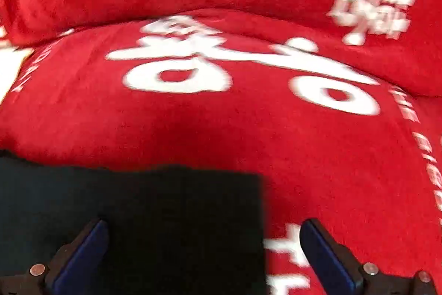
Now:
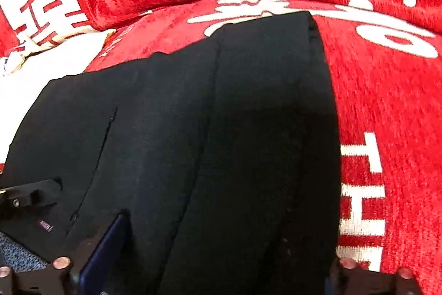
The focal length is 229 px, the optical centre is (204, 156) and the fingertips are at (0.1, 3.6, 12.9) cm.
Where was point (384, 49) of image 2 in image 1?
[321, 109]
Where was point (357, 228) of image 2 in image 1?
out of view
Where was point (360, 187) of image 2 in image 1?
[284, 278]
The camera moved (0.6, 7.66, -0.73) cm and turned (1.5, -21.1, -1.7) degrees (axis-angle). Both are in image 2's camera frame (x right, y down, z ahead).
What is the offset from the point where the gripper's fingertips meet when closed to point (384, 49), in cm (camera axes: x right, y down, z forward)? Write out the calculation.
Same point in image 1: (321, 109)
Lens distortion: too large to triangulate
Depth ~ 17.0 cm
Right of the camera ~ 19.7 cm
Down from the camera ~ -11.7 cm
From the fingertips = (right, down, depth) - fingertips = (19.7, -11.7, 17.0) - (0.1, 3.6, 12.9) = (19.6, -15.3, 4.1) cm
Between the fingers? no
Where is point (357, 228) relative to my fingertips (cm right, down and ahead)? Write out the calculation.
Same point in image 1: out of view, so can't triangulate
Depth ~ 11.0 cm
Right of the camera ~ 9.2 cm
Down from the camera ~ 4.3 cm
From the fingertips = (right, down, depth) - fingertips = (9.2, 4.3, 11.0) - (0.1, 3.6, 12.9) = (9.1, 0.7, -1.9) cm
Between the fingers? no
